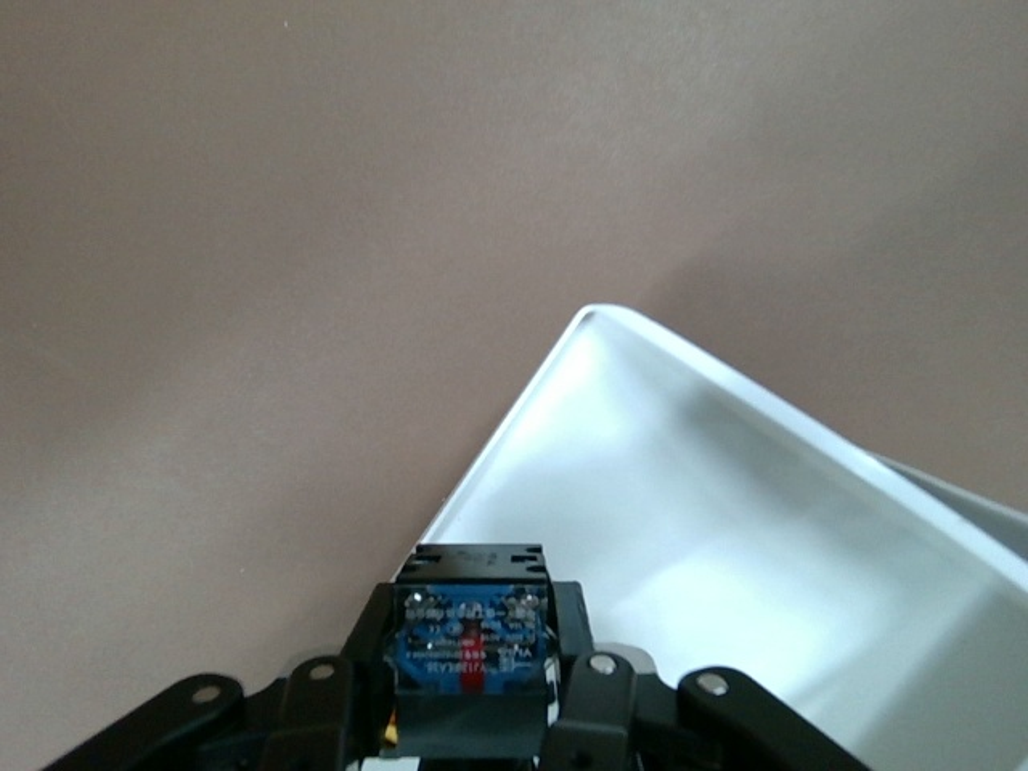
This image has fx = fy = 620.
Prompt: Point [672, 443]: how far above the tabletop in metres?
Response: 0.020 metres

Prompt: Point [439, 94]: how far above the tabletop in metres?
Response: 0.000 metres

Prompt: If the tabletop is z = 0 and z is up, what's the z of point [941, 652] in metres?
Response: 0.042 metres

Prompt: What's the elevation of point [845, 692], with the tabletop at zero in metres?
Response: 0.038 metres

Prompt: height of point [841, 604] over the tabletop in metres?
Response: 0.036 metres

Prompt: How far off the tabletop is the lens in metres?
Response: 0.260 metres

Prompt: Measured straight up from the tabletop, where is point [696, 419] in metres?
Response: 0.019 metres

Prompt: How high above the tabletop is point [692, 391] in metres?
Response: 0.016 metres

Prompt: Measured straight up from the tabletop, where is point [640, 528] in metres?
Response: 0.024 metres

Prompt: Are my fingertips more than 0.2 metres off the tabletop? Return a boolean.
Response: false

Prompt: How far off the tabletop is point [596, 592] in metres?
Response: 0.027 metres

